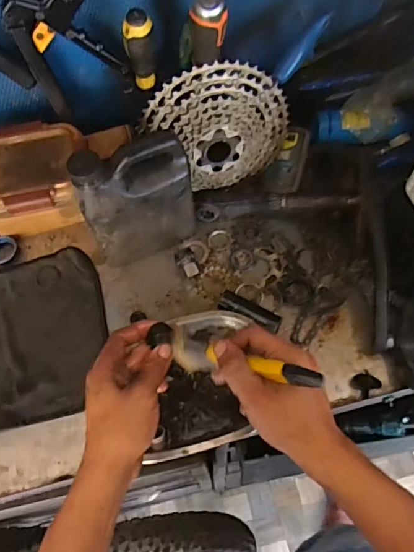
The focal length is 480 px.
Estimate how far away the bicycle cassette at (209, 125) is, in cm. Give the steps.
Edges: (191, 185), (286, 98)
Actual size ≈ 16.0 cm
Size in pixels = √((286 - 191)² + (185 - 98)²) = 129 px
Distance = focal length · actual size / size in pixels = 480 · 16.0 / 129 = 59.5 cm
